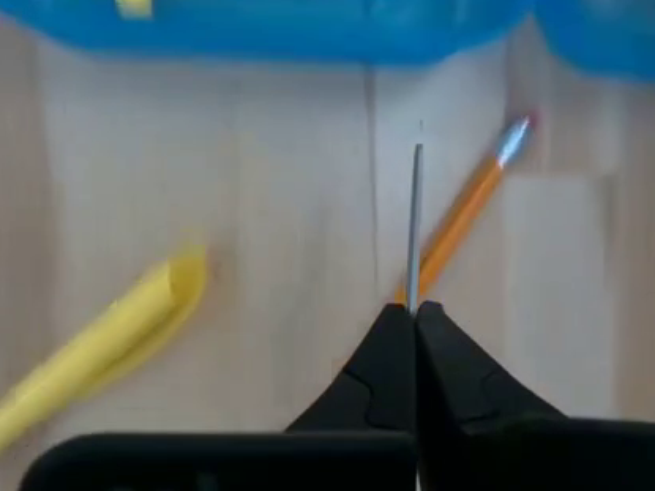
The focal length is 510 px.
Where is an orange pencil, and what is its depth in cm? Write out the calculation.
Location: (479, 191)
Endpoints: (418, 284), (527, 115)
Size in the image = √((527 − 418)² + (284 − 115)²) = 201 px
Real size ≈ 6.7 cm
Depth = focal length × real size / size in the image = 510 × 6.7 / 201 = 17.0 cm
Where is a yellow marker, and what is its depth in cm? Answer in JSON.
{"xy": [128, 333], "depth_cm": 13.8}
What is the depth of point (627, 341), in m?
0.182
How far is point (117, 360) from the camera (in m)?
0.141
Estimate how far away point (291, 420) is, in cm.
15.8
